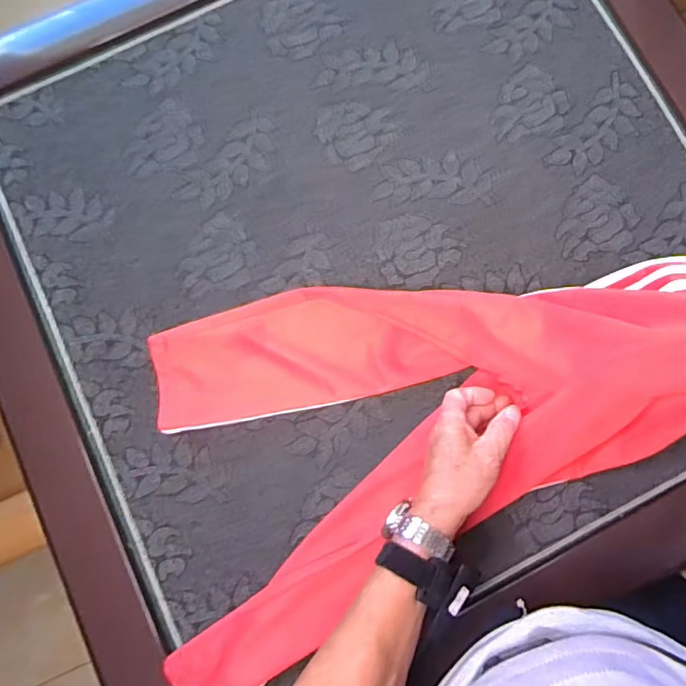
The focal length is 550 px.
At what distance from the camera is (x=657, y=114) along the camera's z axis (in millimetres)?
595

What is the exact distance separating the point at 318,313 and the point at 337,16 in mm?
393

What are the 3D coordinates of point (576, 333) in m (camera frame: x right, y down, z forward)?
(0.227, -0.010, 0.493)

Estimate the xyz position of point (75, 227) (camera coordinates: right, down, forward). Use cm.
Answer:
(-31.1, -14.7, 74.4)

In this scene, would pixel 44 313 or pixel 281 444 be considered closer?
pixel 281 444

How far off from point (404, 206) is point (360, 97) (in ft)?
0.512

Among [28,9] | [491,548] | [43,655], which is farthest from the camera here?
[28,9]

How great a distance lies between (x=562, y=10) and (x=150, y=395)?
0.692 metres

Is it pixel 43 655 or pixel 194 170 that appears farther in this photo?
pixel 43 655

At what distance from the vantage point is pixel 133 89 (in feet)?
2.423

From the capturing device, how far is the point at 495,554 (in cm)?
59.2

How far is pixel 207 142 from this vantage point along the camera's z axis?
0.720 meters

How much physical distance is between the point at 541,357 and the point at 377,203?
27.8 centimetres

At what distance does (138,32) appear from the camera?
2.604 ft

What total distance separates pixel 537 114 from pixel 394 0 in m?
0.243

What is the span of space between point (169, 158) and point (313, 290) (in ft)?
0.853

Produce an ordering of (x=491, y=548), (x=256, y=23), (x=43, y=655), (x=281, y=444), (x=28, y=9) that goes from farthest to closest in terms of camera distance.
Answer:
(x=28, y=9) → (x=43, y=655) → (x=256, y=23) → (x=281, y=444) → (x=491, y=548)

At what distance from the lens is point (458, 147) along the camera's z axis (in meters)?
0.645

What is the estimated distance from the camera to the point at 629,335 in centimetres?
45.6

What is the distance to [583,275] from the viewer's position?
1.966ft

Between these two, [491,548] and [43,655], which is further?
[43,655]

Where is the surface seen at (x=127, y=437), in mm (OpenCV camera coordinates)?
(-230, 102, 700)

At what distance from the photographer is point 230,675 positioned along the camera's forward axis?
60.3 cm
